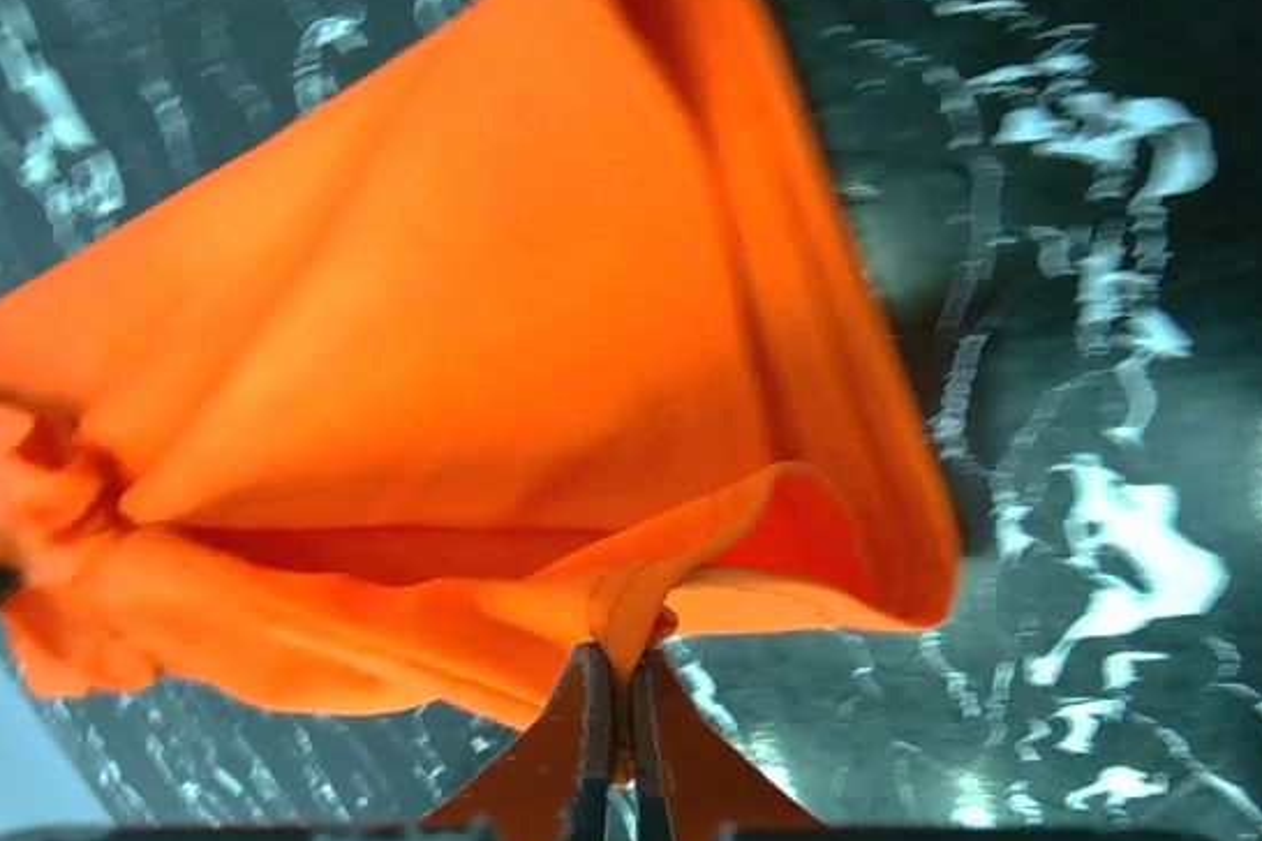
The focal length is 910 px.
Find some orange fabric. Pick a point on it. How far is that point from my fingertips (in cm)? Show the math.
Where the fingertips would meet: at (624, 666), depth ~ 14.9 cm
Orange fabric: at (511, 354), depth ~ 23.8 cm
Forward = object depth - fingertip depth = 23.8 - 14.9 = 8.9 cm
Right of the fingertips ~ -3.1 cm
Down from the fingertips ~ -7.0 cm
Distance = sqrt(forward**2 + right**2 + down**2) = sqrt(8.9**2 + (-3.1)**2 + (-7.0)**2) = 11.7 cm
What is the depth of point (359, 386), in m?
0.274
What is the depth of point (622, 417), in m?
0.230
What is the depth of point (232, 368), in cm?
30.8
